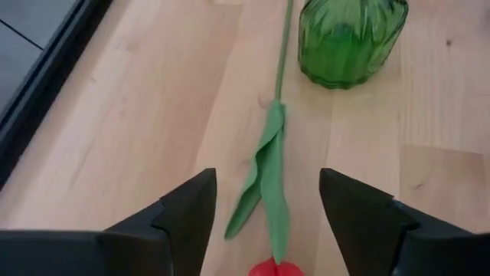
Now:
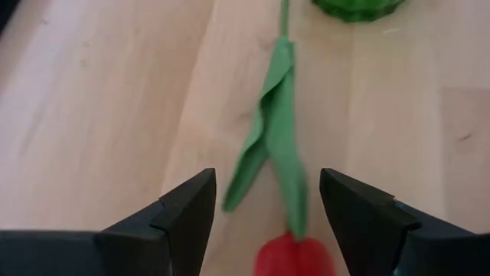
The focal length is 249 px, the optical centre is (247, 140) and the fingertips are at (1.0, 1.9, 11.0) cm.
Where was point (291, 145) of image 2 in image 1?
[279, 189]
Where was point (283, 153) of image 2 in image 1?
[273, 196]
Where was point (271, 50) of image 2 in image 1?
[267, 110]
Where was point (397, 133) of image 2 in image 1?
[365, 180]
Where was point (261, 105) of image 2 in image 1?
[256, 154]
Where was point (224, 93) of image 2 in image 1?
[230, 143]
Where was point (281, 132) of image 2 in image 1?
[272, 178]
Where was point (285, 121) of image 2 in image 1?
[275, 170]
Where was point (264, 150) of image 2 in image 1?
[258, 192]
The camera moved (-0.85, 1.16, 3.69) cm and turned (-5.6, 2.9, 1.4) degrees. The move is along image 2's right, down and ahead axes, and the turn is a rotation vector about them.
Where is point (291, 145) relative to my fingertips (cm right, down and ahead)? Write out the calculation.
Match in image 1: (279, 189)
Lens distortion: small
Without the rotation = (279, 189) rotated by (5.6, -2.9, -1.4) degrees = (267, 163)
Shift in x = 267 - 291 = -24 px
Pixels from centre = 267 - 247 = 20 px
Depth = (focal length · move right - pixels from centre · move ahead) / shift = (249 · (-0.85) - 20 · 3.69) / (-24) = (-211.65 - 73.8) / (-24) = -285.45 / (-24) = 11.9 cm
Right of the camera = (x - centre x) · depth / focal length = (291 - 247) · 11.9 / 249 = 2.1 cm
Down from the camera = (y - centre y) · depth / focal length = (145 - 140) · 11.9 / 249 = 0.2 cm
From the fingertips = (right, down, depth) - fingertips = (2.1, 0.2, 11.9) - (1.0, 1.9, 11.0) = (1.1, -1.7, 0.9) cm
Between the fingers? maybe
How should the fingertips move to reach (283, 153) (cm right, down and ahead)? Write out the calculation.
Match in image 1: (273, 196)
Lens distortion: small
Without the rotation = (273, 196) rotated by (5.6, -2.9, -1.4) degrees = (261, 170)
Shift in x = 261 - 283 = -22 px
Pixels from centre = 261 - 247 = 14 px
Depth = (focal length · move right - pixels from centre · move ahead) / shift = (249 · (-0.85) - 14 · 3.69) / (-22) = (-211.65 - 51.66) / (-22) = -263.31 / (-22) = 12.0 cm
Right of the camera = (x - centre x) · depth / focal length = (283 - 247) · 12.0 / 249 = 1.7 cm
Down from the camera = (y - centre y) · depth / focal length = (153 - 140) · 12.0 / 249 = 0.6 cm
From the fingertips = (right, down, depth) - fingertips = (1.7, 0.6, 12.0) - (1.0, 1.9, 11.0) = (0.7, -1.3, 1.0) cm
Between the fingers? maybe
